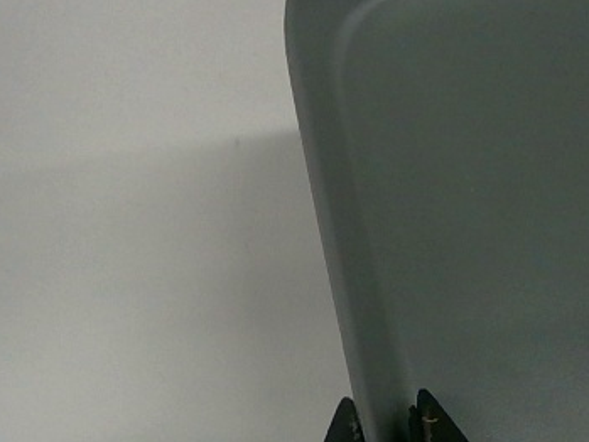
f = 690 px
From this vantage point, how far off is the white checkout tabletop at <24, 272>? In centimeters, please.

21.2 centimetres.

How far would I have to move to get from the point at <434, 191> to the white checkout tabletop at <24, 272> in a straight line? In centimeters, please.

14.2 centimetres.

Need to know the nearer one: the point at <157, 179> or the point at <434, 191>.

The point at <434, 191>.

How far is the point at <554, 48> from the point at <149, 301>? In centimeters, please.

13.1 centimetres.

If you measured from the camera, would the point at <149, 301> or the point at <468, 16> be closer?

The point at <468, 16>.

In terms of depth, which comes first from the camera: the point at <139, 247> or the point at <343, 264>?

The point at <343, 264>.

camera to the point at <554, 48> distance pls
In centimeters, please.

13.8 centimetres.

